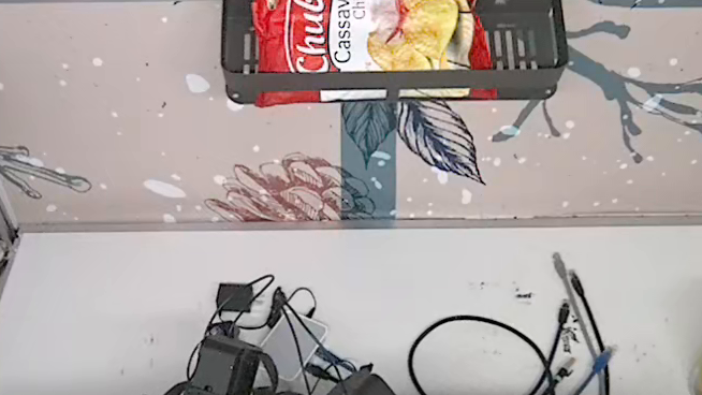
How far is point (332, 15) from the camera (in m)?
0.912
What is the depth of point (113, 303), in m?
1.168
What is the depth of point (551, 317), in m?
1.127
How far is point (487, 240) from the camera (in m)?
1.280
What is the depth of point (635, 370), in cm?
106.9
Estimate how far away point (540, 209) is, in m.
1.287
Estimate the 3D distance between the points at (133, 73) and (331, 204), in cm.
37.0
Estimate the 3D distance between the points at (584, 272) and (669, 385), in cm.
21.1
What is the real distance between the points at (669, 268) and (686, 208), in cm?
15.4
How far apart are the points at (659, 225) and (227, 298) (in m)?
0.708
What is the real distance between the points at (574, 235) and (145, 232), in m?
0.707
